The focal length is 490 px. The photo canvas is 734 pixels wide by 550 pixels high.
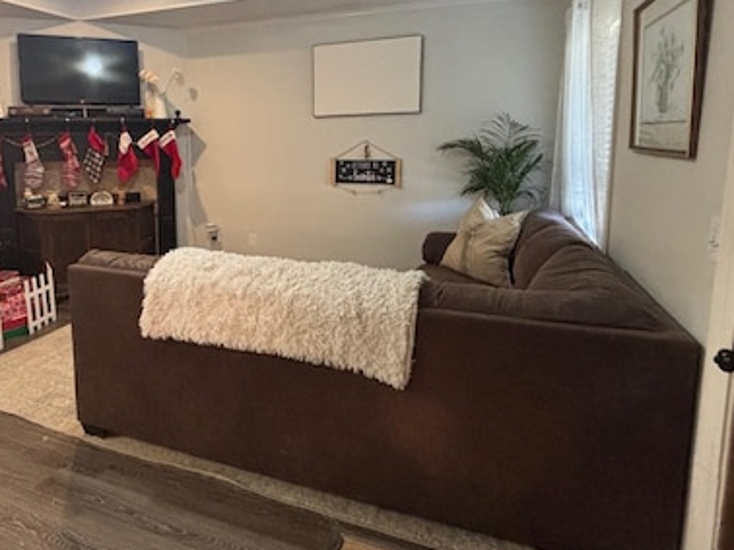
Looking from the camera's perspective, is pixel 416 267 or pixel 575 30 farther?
pixel 416 267

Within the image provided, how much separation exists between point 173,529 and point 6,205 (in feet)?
11.3

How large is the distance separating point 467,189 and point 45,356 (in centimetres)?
335

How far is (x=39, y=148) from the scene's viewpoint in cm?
382

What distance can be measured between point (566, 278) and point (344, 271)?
0.77 meters

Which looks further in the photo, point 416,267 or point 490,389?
point 416,267

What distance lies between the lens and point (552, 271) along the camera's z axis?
2.09m

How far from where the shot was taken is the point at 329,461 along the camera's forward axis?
6.44 feet

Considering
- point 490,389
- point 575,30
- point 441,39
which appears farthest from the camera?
point 441,39

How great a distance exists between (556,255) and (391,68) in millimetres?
2464

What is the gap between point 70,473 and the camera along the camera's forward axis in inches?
78.5

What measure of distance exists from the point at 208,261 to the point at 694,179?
163 centimetres

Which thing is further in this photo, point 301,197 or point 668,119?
point 301,197

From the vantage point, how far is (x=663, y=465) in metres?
1.70

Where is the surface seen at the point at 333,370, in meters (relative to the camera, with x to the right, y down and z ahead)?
(-0.14, 0.32, 1.82)

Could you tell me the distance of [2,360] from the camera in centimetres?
282

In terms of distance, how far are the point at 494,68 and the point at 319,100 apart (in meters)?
1.44

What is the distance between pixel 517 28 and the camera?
3.87m

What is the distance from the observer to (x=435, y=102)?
4.10 meters

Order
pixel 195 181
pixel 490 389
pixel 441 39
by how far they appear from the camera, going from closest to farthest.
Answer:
1. pixel 490 389
2. pixel 441 39
3. pixel 195 181

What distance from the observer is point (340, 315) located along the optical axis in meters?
1.74

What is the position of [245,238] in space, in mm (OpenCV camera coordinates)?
(-1247, -383, 4788)

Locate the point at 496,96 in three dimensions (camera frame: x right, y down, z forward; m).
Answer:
(0.98, -1.45, 4.03)
